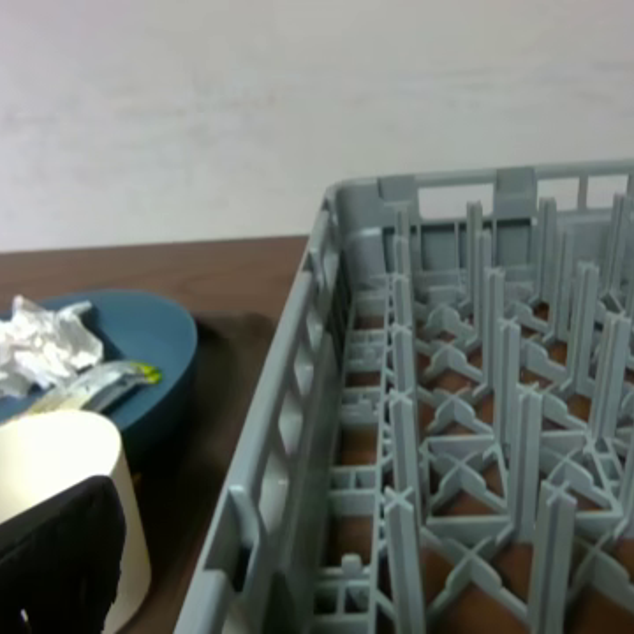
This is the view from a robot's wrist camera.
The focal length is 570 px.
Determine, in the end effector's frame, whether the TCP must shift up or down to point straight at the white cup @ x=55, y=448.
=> Move down.
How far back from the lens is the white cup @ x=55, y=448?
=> Depth: 25.1 cm.
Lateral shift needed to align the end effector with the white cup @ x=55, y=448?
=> 15.0 cm to the left.
